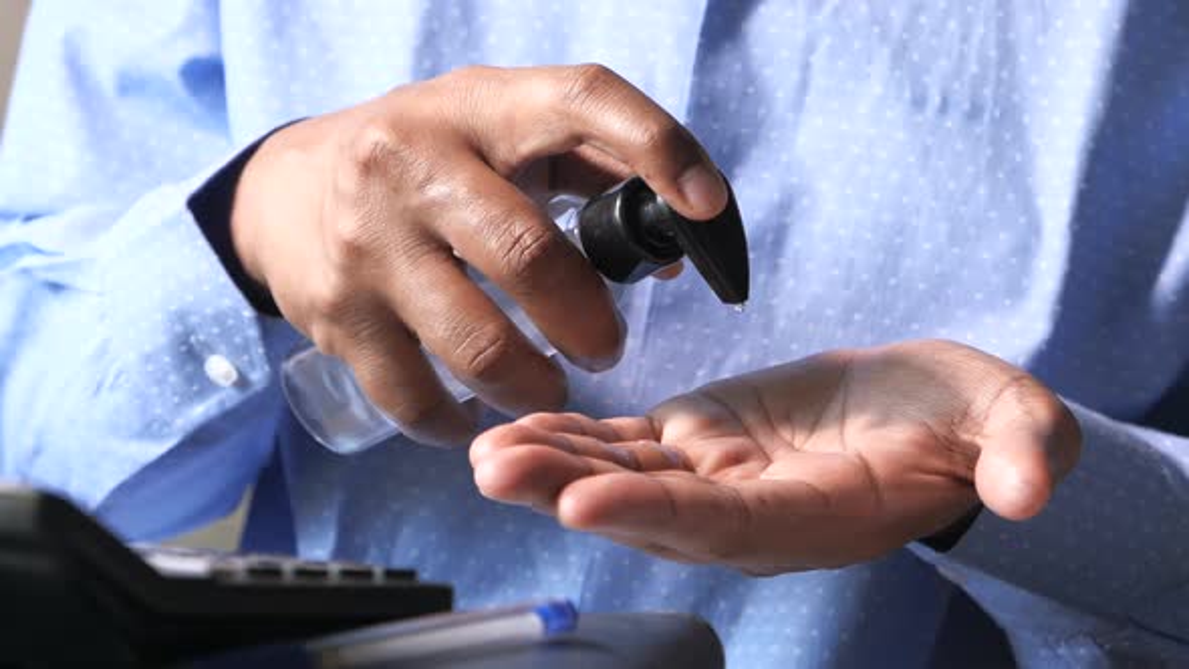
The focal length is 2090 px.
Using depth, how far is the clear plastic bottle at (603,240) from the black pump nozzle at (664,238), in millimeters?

18mm.

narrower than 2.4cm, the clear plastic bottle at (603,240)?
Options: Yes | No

No

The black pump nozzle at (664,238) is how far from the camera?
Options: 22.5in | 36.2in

22.5in

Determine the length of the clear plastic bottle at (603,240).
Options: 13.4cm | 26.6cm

13.4cm

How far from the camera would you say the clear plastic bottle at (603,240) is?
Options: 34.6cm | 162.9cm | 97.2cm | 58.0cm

58.0cm

